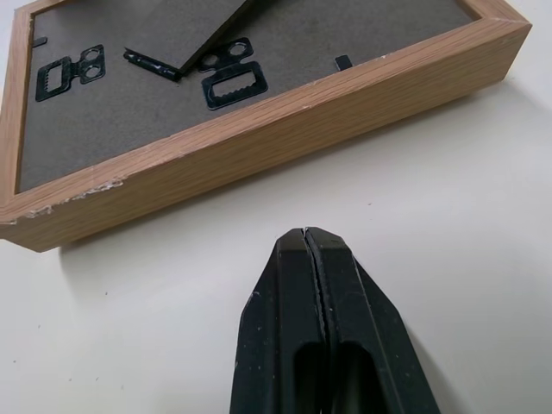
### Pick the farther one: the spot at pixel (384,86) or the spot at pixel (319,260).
the spot at pixel (384,86)

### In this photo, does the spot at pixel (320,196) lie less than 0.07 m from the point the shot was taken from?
nope

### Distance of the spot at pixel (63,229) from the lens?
0.117 m

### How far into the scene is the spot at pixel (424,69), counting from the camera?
0.107 m

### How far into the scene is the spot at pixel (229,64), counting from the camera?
0.132 m

